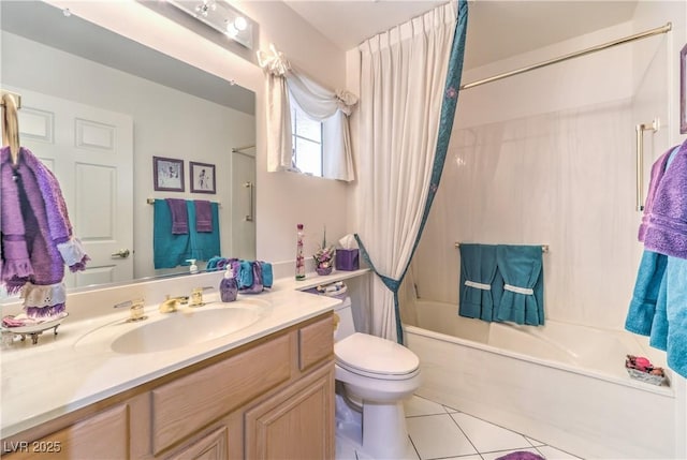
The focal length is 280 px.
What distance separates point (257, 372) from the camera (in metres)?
0.87

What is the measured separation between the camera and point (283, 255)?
1700 millimetres

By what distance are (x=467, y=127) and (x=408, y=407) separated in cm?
222

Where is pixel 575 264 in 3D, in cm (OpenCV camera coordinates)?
(168, 25, 205)

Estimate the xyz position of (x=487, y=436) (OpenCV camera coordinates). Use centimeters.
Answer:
(80, 115, 158)

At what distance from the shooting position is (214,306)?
3.77ft

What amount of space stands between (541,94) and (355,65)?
1.42 m

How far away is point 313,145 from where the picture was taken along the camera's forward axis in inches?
77.5

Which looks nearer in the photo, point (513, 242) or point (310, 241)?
point (310, 241)

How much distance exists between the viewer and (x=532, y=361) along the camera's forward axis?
62.2 inches

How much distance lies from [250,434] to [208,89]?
4.66 ft

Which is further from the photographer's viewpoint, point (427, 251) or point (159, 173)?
point (427, 251)

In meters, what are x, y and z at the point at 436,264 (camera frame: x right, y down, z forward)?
(0.85, 0.31, 2.61)

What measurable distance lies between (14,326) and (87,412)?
41 centimetres

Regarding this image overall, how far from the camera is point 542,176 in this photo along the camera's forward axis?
7.09 feet

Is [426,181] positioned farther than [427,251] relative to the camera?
No

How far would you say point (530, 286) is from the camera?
2.12 meters

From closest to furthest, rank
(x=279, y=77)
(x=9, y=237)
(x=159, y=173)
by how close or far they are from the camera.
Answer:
1. (x=9, y=237)
2. (x=159, y=173)
3. (x=279, y=77)

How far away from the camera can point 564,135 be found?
2.08 meters

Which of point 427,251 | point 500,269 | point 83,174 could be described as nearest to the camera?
point 83,174

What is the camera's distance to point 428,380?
6.21ft

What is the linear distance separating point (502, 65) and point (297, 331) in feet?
8.48

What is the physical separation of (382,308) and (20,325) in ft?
5.46
